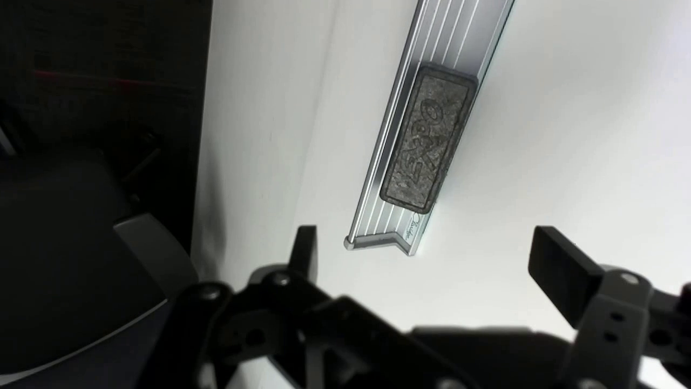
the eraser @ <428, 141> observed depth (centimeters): 34.8
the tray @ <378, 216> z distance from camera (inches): 16.5
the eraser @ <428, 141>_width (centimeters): 5.2
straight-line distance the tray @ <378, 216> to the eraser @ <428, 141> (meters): 0.106
